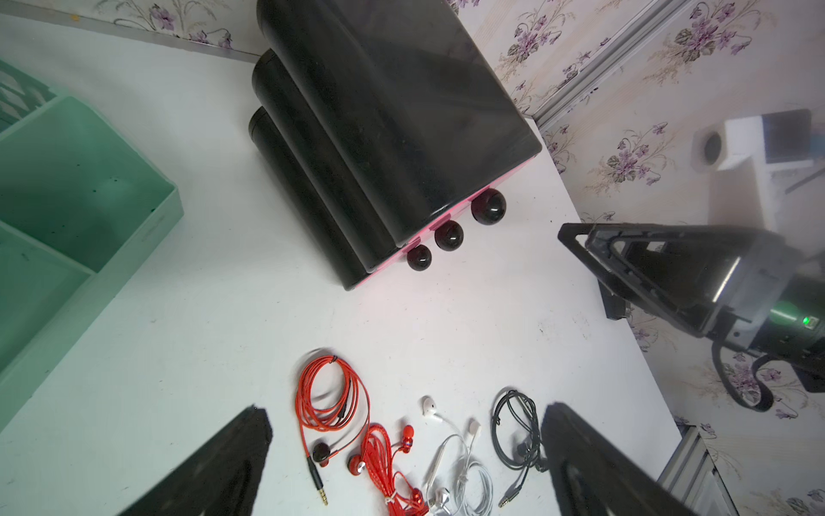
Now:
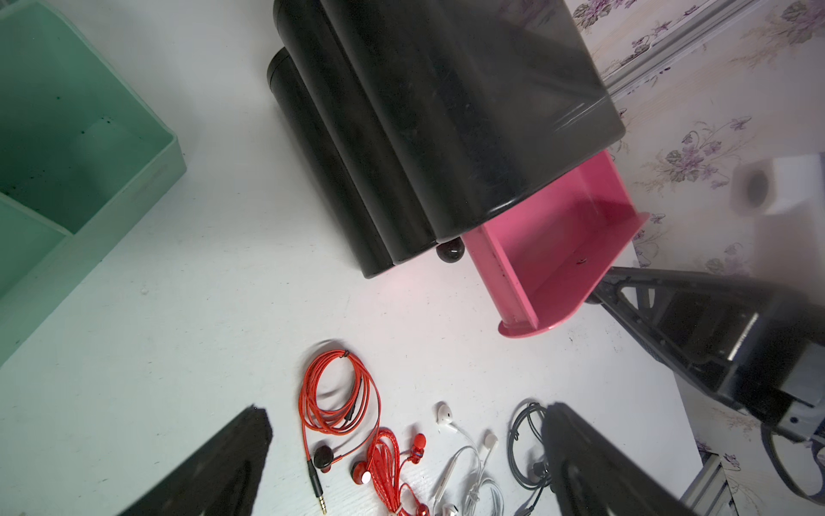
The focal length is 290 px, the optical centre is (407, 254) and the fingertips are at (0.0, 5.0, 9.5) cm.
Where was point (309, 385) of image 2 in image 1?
[303, 389]
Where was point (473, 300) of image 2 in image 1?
[447, 303]
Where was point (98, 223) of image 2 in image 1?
[115, 262]
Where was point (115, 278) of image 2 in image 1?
[128, 310]
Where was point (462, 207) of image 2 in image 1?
[410, 215]
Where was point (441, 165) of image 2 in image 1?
[390, 186]
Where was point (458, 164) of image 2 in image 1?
[403, 184]
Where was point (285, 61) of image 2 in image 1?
[264, 117]
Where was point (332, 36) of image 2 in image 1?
[301, 98]
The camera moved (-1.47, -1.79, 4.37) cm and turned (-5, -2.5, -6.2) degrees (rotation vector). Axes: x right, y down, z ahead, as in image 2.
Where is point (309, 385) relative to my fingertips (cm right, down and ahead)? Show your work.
Match in image 1: (303, 389)
Lens distortion: small
Corrected for the turn = (303, 389) rotated by (5, 2.5, 6.2) degrees = (308, 347)
Shift in y = 347 − 385 = -38 px
Pixels from centre = 347 − 254 = 93 px
Depth = (focal length × move down − pixels from centre × move ahead) / shift = (290 × (-1.79) − 93 × 4.37) / (-38) = (-519.1 − 406.41) / (-38) = -925.51 / (-38) = 24.4 cm
Right of the camera ≈ -8.3 cm
Down from the camera ≈ 10.3 cm
From the fingertips = (right, down, depth) − fingertips = (-8.3, 10.3, 24.4) − (0.0, 5.0, 9.5) = (-8.3, 5.3, 14.9) cm
Between the fingers? no
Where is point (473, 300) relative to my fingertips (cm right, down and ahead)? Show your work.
Match in image 1: (447, 303)
Lens distortion: small
Corrected for the turn = (447, 303) rotated by (5, 2.5, 6.2) degrees = (455, 282)
Shift in x = 455 − 473 = -18 px
Pixels from centre = 455 − 407 = 48 px
Depth = (focal length × move right − pixels from centre × move ahead) / shift = (290 × (-1.47) − 48 × 4.37) / (-18) = (-426.3 − 209.76) / (-18) = -636.06 / (-18) = 35.3 cm
Right of the camera ≈ 8.1 cm
Down from the camera ≈ 5.3 cm
From the fingertips = (right, down, depth) − fingertips = (8.1, 5.3, 35.3) − (0.0, 5.0, 9.5) = (8.1, 0.3, 25.8) cm
Between the fingers? no
